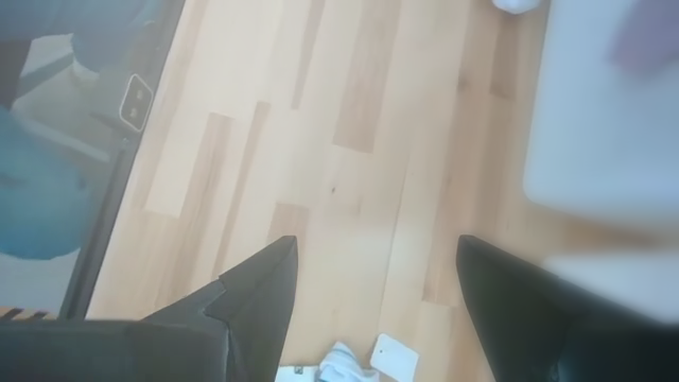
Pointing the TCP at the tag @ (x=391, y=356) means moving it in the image down.
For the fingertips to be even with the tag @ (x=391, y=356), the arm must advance 18.3 centimetres.
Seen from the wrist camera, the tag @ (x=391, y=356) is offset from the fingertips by 4.3 centimetres right.
